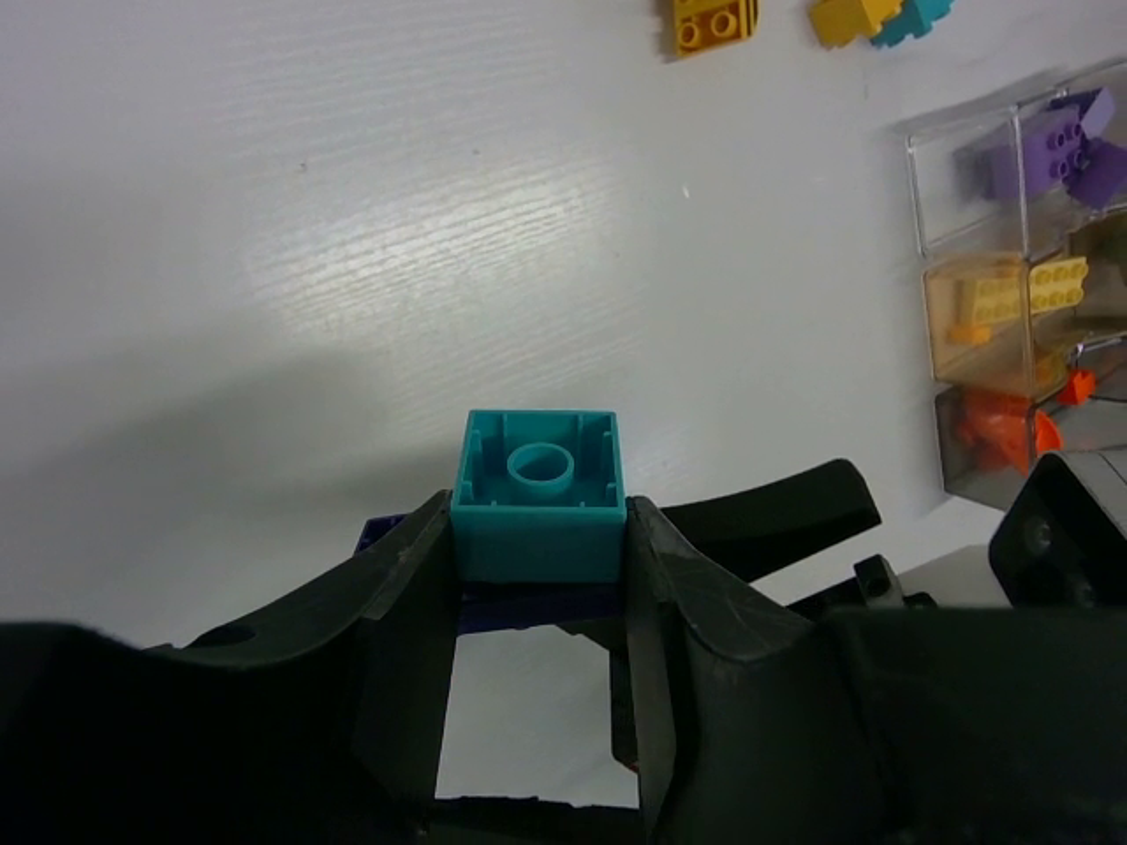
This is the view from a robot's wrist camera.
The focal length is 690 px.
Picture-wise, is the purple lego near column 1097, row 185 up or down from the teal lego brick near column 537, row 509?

Up.

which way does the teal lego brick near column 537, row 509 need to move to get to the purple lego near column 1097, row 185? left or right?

Right.

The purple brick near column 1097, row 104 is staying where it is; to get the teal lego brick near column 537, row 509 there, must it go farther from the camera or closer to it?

Farther.

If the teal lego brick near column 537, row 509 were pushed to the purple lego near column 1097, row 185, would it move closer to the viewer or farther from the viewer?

Farther.

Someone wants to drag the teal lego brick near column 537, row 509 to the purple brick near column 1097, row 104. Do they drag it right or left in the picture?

Right.

